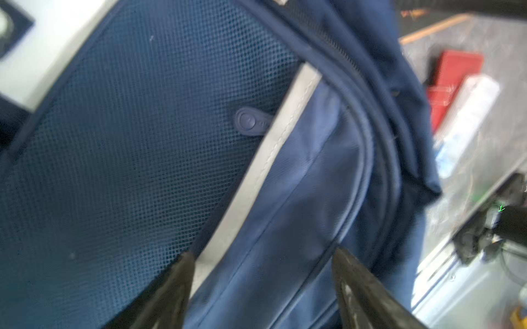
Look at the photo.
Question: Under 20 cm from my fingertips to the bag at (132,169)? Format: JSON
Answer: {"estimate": true}

